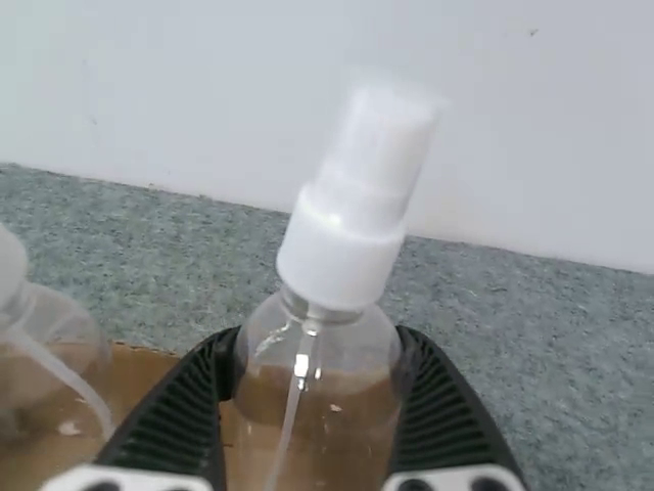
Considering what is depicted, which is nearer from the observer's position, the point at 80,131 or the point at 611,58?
the point at 611,58

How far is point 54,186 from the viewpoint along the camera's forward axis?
0.283 metres

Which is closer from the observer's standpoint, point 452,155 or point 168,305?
point 168,305

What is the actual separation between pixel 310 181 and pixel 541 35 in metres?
0.146

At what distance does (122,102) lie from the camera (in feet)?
0.872

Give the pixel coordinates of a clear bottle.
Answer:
[320, 368]

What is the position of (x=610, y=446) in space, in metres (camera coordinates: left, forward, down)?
(-0.119, 0.201, 0.087)

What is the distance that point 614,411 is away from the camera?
0.707 ft

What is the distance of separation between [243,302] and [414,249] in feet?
0.371

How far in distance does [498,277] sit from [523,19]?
0.139 m

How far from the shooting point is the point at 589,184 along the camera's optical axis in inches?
10.68

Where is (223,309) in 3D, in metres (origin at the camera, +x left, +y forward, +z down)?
(0.056, 0.228, 0.031)

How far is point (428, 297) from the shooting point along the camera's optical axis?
10.10 inches

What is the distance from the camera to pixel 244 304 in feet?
0.762

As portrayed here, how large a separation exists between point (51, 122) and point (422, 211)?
23.2cm

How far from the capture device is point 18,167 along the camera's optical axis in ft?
0.959

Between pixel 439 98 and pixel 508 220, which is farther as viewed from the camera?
pixel 508 220

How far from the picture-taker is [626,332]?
257mm
